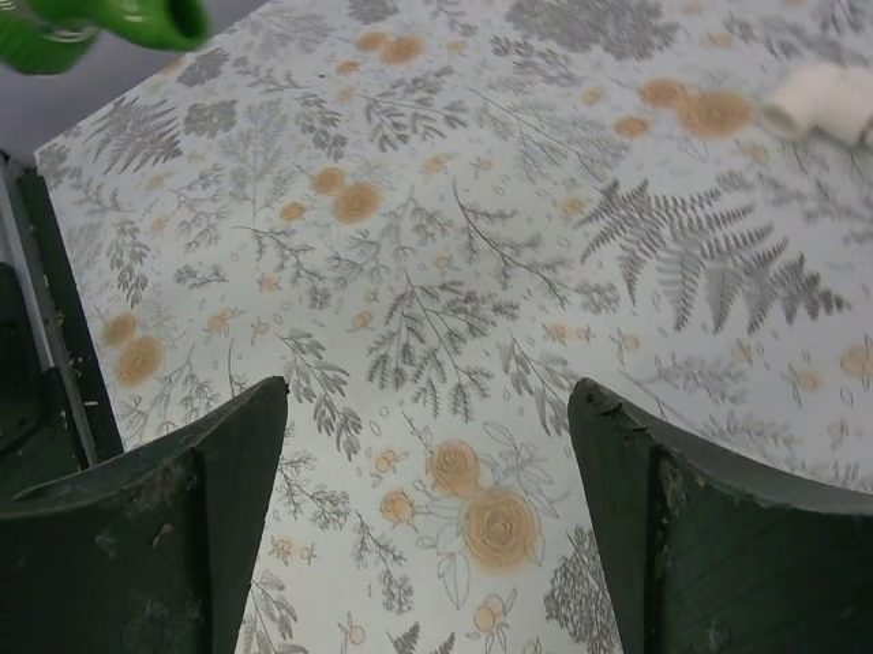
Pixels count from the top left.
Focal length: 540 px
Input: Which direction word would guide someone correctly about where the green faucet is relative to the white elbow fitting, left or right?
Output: left
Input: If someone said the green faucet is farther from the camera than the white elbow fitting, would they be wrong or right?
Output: wrong
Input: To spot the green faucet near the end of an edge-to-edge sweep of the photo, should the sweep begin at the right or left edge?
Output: right
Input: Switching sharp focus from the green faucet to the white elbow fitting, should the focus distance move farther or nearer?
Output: farther
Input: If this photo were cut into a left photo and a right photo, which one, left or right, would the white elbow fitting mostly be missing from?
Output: left
